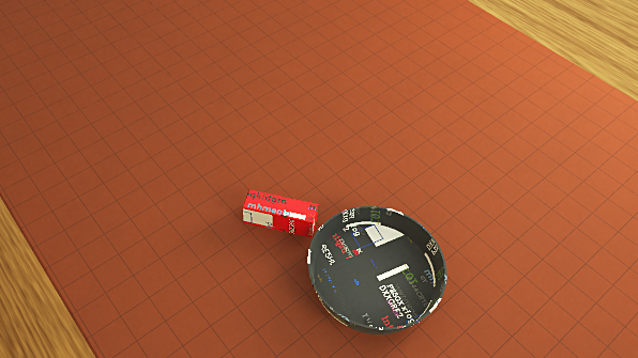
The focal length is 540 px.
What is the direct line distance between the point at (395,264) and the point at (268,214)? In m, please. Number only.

0.11

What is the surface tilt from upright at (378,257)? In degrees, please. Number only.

90

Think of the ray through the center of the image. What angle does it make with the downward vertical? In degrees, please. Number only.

37

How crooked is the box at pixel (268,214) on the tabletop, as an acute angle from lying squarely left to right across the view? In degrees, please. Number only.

12

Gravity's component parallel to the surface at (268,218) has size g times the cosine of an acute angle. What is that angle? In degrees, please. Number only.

1

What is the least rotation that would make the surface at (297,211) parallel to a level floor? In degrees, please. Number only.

0

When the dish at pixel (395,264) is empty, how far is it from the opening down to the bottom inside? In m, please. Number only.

0.02

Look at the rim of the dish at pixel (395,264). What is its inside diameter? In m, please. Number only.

0.10

